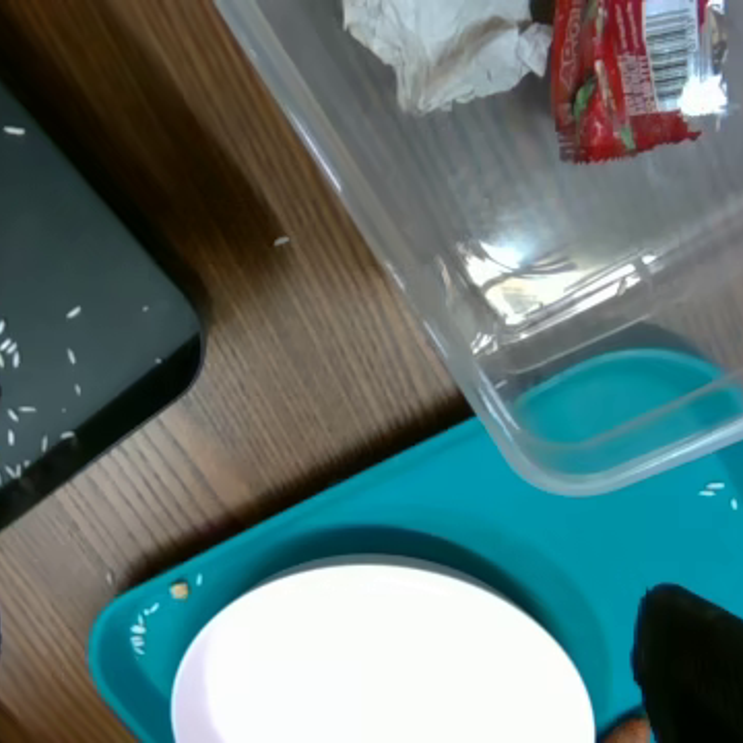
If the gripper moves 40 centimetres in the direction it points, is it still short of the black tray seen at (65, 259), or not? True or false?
False
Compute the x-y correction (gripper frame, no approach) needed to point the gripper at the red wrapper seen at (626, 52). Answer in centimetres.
Shift 8.9 centimetres right and 7.1 centimetres up.
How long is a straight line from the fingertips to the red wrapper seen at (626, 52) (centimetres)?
18.2 centimetres from the fingertips.
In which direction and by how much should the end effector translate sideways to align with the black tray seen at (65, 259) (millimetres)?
Around 96 millimetres left.
